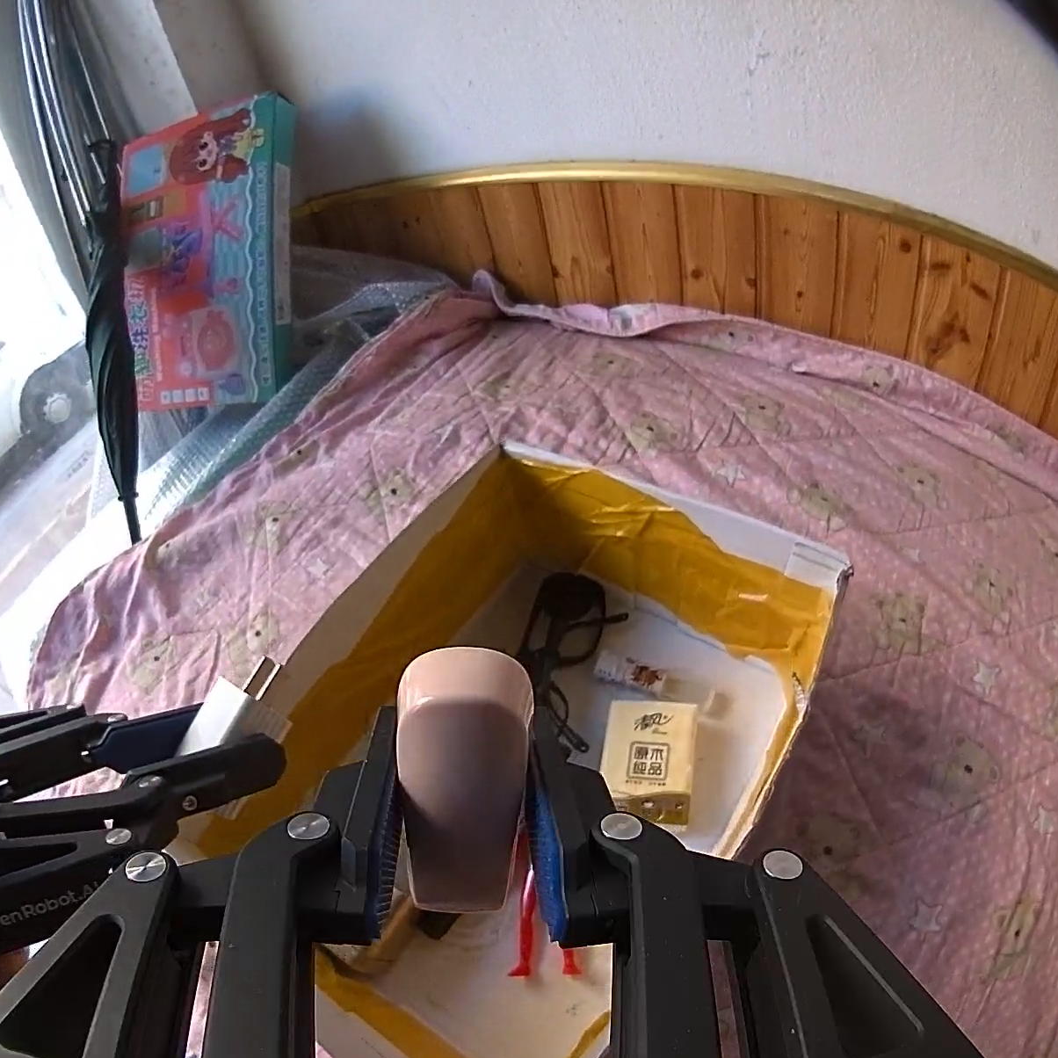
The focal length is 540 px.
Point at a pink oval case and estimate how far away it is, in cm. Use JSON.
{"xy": [461, 781], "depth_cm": 9.5}
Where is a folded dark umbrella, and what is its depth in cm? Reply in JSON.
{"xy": [109, 291], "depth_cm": 57.6}
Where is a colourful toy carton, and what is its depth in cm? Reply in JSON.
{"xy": [209, 256], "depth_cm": 61.8}
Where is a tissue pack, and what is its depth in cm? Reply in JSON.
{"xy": [649, 750], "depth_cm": 28.1}
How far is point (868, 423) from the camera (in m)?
0.420
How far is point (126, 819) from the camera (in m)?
0.114
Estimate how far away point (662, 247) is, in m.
0.506
